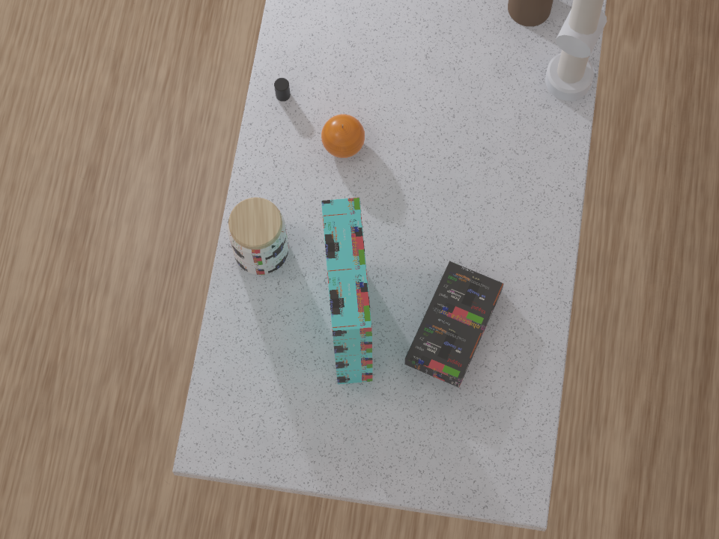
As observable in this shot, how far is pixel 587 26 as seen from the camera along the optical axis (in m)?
2.203

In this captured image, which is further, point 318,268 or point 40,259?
point 40,259

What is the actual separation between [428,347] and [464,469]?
0.620ft

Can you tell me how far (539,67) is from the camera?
95.57 inches

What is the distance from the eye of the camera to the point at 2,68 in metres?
3.462

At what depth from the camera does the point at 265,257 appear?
2237mm

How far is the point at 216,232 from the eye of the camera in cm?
332.0

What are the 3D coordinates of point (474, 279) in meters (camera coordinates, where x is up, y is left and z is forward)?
(-0.015, -0.175, 2.270)

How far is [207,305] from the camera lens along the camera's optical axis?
2.299m

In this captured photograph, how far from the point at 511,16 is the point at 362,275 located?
25.84 inches

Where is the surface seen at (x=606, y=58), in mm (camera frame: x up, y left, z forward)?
(490, -572, 3452)

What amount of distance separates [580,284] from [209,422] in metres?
1.268

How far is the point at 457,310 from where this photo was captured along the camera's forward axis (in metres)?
2.254

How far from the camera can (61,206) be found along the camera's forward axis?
3345 millimetres

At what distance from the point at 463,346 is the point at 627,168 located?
1.259 metres

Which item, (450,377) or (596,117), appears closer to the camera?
(450,377)
